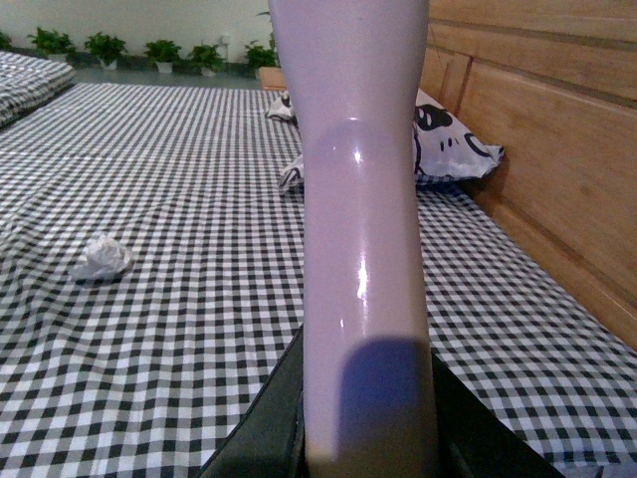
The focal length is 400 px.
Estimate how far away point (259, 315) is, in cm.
46.8
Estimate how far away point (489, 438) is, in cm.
7.0
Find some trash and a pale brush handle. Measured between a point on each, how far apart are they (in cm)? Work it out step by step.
Trash: pixel (101, 256), depth ≈ 49.9 cm
Pale brush handle: pixel (362, 230), depth ≈ 7.7 cm
Difference in the image plane ≈ 28.5 cm
Depth difference = 49.9 − 7.7 = 42.2 cm
Total distance = √(difference in the image plane² + depth difference²) = √(28.5² + 42.2²) = 50.9 cm
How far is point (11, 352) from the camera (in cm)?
39.1
